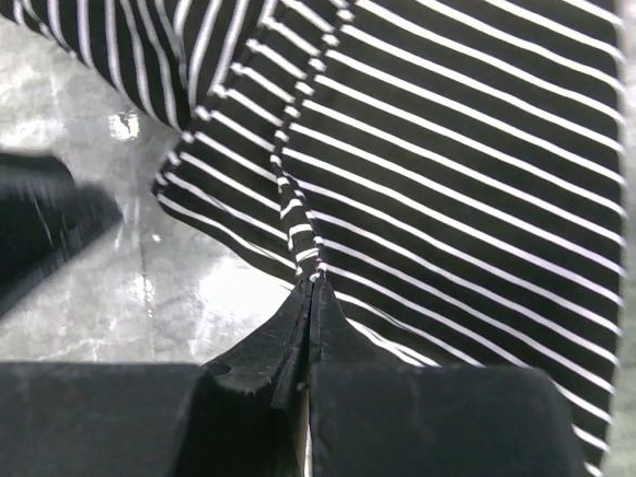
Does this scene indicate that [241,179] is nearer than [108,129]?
Yes

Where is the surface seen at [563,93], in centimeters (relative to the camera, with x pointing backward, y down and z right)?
(-15.0, -5.2, 8.7)

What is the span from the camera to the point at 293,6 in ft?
0.502

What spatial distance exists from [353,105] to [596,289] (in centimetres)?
11.2

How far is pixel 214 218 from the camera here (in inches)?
6.71

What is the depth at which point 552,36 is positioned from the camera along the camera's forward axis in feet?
0.483

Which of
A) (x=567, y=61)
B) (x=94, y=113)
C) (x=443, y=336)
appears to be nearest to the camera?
(x=567, y=61)

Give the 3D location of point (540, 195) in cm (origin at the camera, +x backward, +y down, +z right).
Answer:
(-15.4, -1.6, 8.1)

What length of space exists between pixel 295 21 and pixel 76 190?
96 millimetres

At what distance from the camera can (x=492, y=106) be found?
0.502ft

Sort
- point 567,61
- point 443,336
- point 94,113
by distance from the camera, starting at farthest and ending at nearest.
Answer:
point 94,113, point 443,336, point 567,61

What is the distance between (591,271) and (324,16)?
0.439 feet

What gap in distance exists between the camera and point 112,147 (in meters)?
0.203

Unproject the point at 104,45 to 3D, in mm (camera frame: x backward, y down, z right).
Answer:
(-168, -75, -83)

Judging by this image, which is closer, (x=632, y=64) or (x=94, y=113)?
(x=632, y=64)

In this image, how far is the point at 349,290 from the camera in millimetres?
175

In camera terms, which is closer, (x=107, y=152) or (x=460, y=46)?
(x=460, y=46)

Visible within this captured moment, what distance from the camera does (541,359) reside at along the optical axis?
16.1 centimetres

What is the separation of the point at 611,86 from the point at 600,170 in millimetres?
29

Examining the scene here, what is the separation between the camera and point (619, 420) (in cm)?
18.6

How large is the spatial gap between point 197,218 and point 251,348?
9.5 centimetres

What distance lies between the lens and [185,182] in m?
0.163

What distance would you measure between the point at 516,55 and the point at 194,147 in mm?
120
